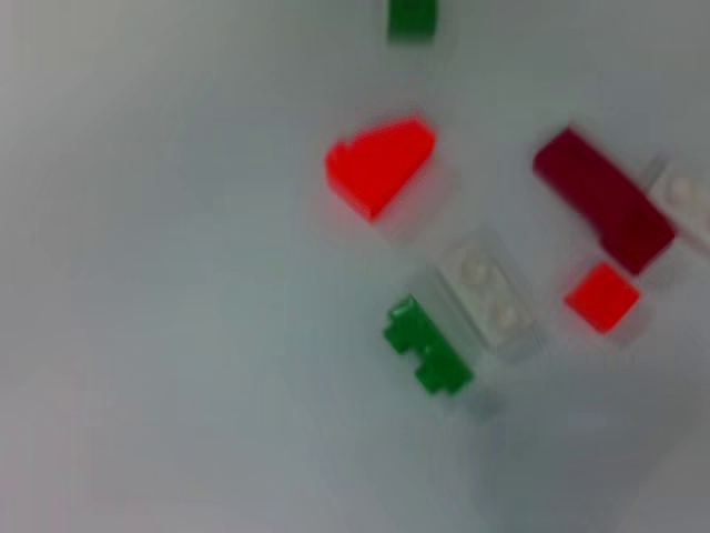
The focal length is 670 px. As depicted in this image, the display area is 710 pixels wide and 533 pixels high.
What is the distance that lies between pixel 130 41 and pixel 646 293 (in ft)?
0.622

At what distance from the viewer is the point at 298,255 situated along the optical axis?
220 millimetres

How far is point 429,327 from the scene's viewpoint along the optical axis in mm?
204

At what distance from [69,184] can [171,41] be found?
0.058 metres

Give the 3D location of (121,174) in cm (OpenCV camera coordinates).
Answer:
(-7.9, -3.1, 22.2)

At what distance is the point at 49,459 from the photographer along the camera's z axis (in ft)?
0.692

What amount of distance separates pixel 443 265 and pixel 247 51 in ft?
0.319

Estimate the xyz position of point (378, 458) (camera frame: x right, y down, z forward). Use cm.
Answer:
(0.5, 6.0, 21.3)

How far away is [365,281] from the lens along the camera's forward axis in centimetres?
21.9

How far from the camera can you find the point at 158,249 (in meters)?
0.219

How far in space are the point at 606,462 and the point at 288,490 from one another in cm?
10.0

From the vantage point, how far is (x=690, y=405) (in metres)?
0.217

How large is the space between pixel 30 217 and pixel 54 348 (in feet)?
0.142

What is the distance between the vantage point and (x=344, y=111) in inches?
8.87

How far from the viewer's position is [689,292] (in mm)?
220

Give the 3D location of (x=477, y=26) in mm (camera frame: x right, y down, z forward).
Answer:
(39, -82, 228)

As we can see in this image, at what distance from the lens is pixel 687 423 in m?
0.216

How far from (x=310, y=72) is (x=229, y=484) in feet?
0.447
